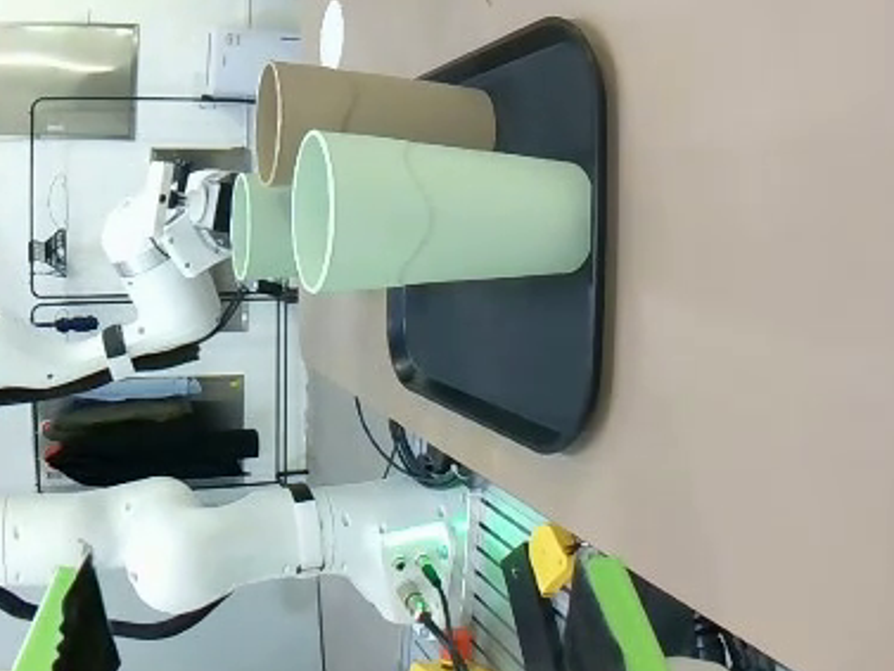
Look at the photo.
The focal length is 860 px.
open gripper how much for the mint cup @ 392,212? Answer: 0.071 m
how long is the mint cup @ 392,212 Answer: 0.170 m
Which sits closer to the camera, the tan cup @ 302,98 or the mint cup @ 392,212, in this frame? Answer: the mint cup
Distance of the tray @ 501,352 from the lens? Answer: 0.586 m
